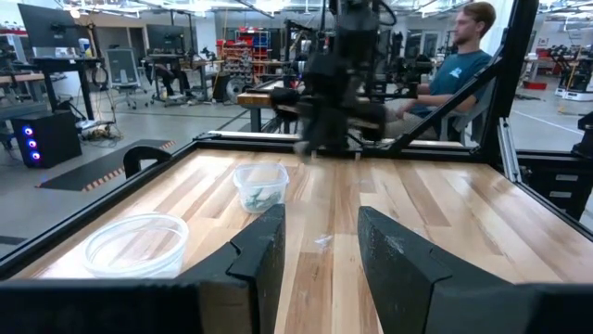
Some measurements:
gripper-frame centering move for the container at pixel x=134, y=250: 0.22 meters to the left, then 0.17 meters down
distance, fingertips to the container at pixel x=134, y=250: 0.37 meters
